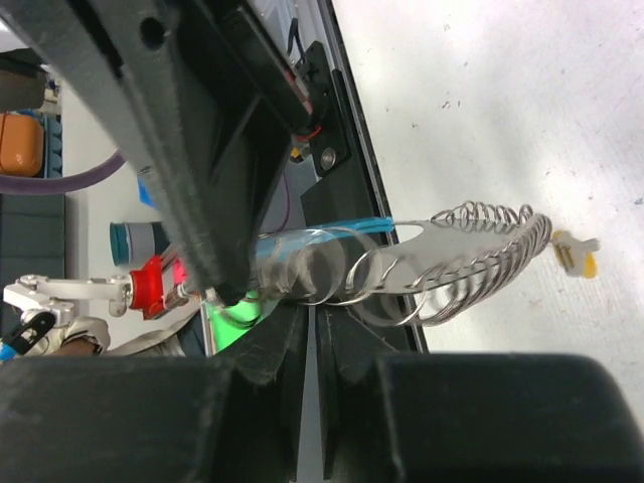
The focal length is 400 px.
- Which of point (581, 66) or point (261, 192) is the shorter distance from the camera?
- Point (261, 192)
- Which of point (472, 176) or point (236, 298) is the shorter distance from the camera?
- Point (236, 298)
- Which of point (514, 334) or point (71, 42) is the shorter distance from the camera?
- Point (71, 42)
- how far away is point (231, 179) from the camera in this shot
(Unit: cm)
- Roughly 13.5 cm
- Taking depth into account, what's the distance between point (581, 66) and point (514, 334) in cm?
- Roughly 22.9 cm
